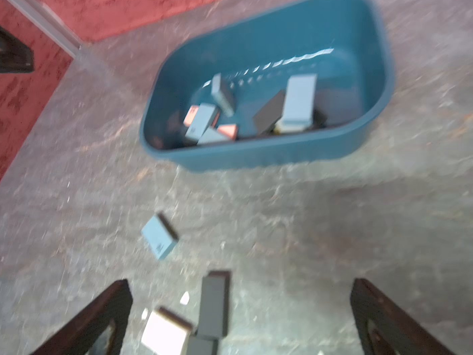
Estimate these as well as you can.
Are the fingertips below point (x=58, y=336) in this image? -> No.
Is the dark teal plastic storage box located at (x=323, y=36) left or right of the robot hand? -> For the dark teal plastic storage box located at (x=323, y=36), it's right.
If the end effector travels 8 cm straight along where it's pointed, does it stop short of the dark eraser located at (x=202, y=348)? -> No
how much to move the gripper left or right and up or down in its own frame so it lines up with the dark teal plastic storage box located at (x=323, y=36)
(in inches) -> The sideways and vertical offset from the gripper's axis to the dark teal plastic storage box located at (x=323, y=36) is 3.7 in to the right and 3.8 in up.
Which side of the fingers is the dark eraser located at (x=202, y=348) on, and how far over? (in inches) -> Best guess: 1.3 in to the left.
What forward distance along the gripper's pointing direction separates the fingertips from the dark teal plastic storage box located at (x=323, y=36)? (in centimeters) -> 23.5 cm forward.
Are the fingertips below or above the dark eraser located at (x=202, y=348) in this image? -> The fingertips appear above the dark eraser located at (x=202, y=348) in the image.
